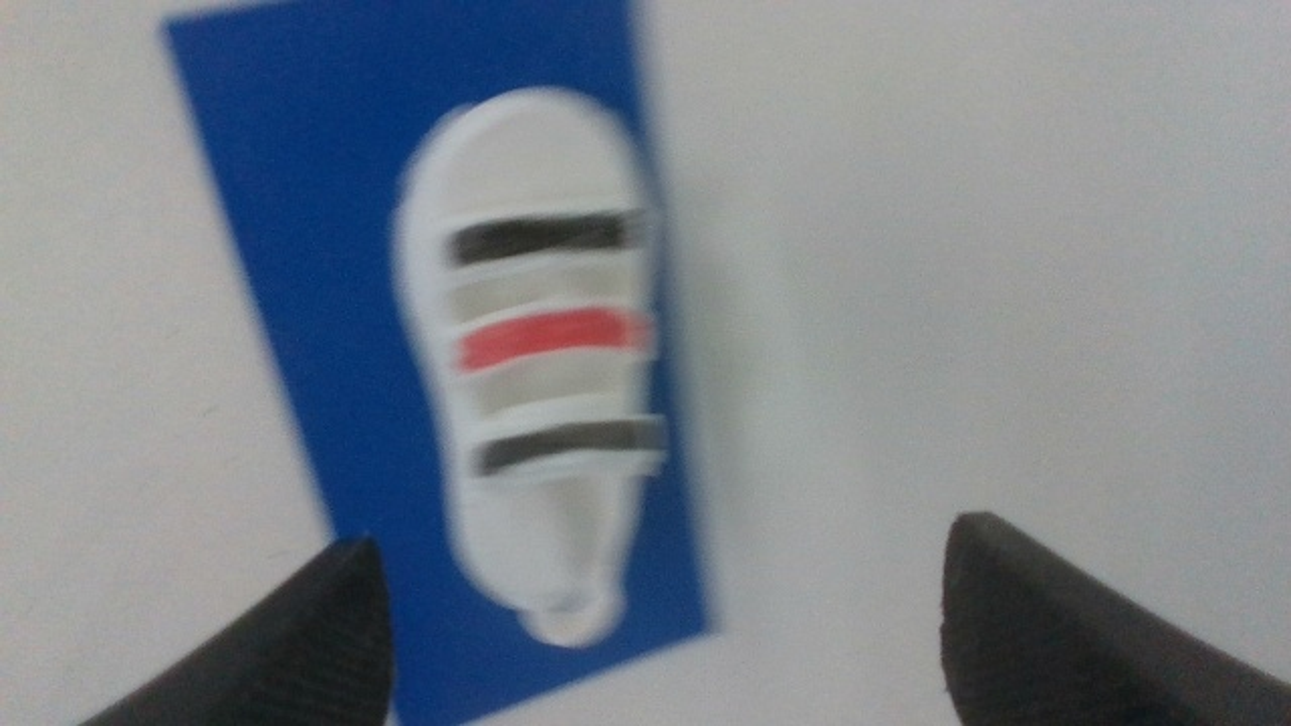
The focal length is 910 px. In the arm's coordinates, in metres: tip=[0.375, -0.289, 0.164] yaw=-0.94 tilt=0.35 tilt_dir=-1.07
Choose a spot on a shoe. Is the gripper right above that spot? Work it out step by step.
Shoe: pixel (537, 345)
Going straight down, the gripper lands at: (521, 356)
Offset right in the picture ≈ 0.004 m
Offset up in the picture ≈ 0.002 m
Picture right, in the arm's axes = (cos(yaw), sin(yaw)) = (cos(-0.94), sin(-0.94)) = (0.590, -0.808)
Picture up, in the arm's axes = (-sin(yaw), cos(yaw)) = (0.808, 0.590)
Move = offset right × picture right + offset up × picture up = 0.004 × (0.590, -0.808) + 0.002 × (0.808, 0.590) = (0.004, -0.002) m
Goal = tip + move = (0.375, -0.289) + (0.004, -0.002) = (0.379, -0.291) m
Distance to move = √(0.004² + (-0.002)²) = 0.004 m
Lined up (within 0.02 m)? 0.004 < 0.02, so yes
